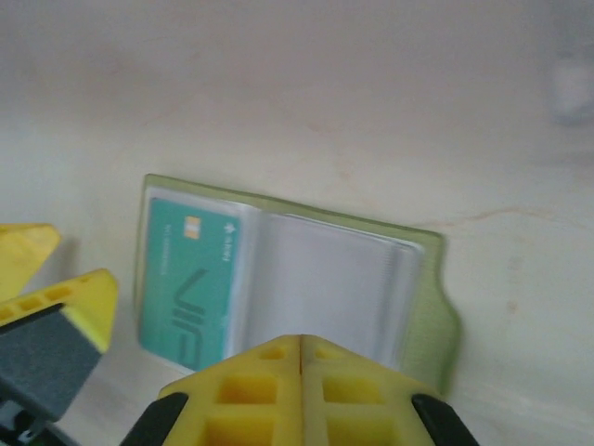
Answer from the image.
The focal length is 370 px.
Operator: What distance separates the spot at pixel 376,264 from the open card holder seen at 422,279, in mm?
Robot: 19 mm
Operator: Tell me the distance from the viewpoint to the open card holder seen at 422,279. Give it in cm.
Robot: 14.6 cm
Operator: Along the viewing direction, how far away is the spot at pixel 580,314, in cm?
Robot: 12.2 cm
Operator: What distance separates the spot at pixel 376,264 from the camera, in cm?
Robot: 15.4 cm
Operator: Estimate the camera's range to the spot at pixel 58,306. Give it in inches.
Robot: 6.4 in
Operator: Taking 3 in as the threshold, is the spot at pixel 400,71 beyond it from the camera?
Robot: Yep
